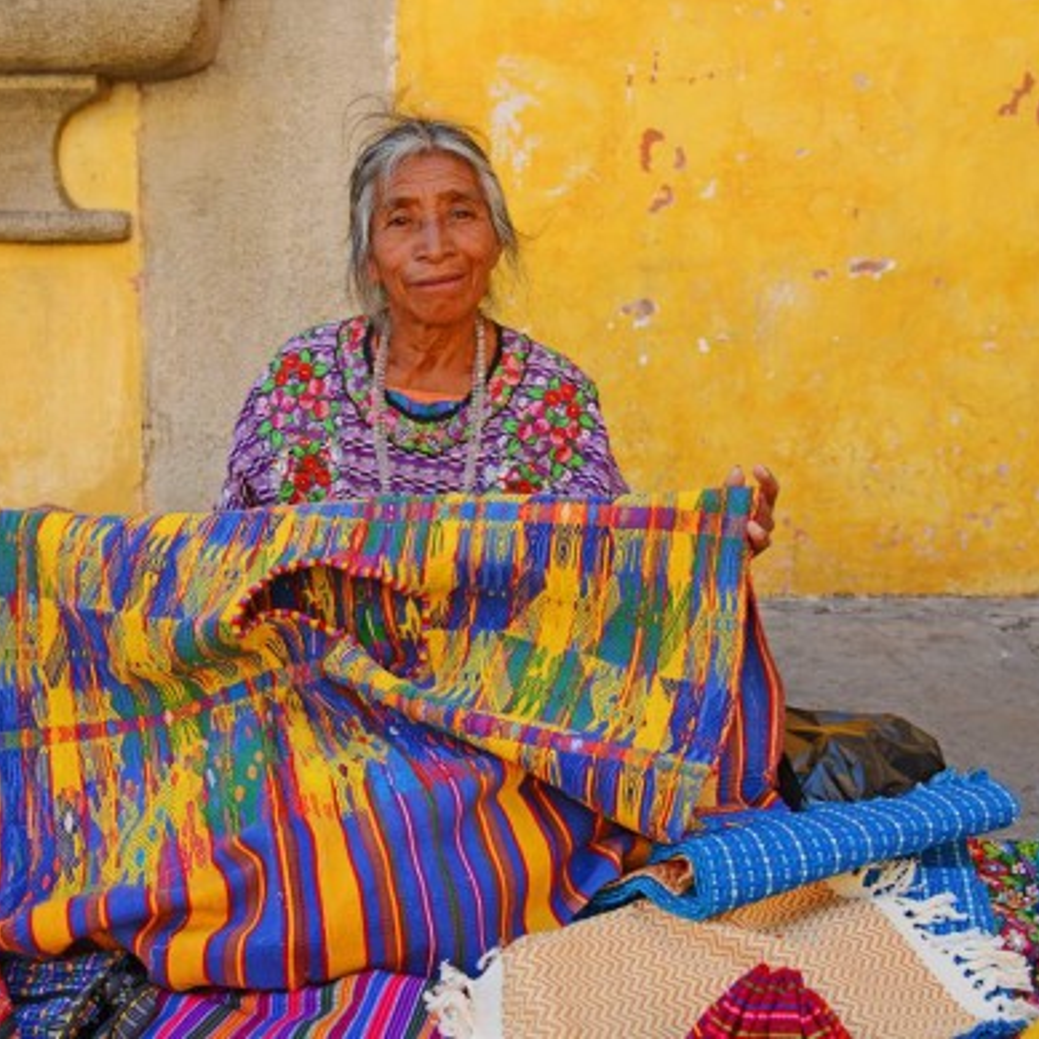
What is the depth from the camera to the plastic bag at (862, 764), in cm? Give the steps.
Edge pixels: (782, 756), (946, 767)
Real span across the line of sight: about 28.0 cm
Span in pixels = sqrt((946 - 782)^2 + (767 - 756)^2) = 164 px
Focal length: about 1580 px
Depth = focal length * real span / span in pixels = 1580 * 28.0 / 164 = 269.8 cm
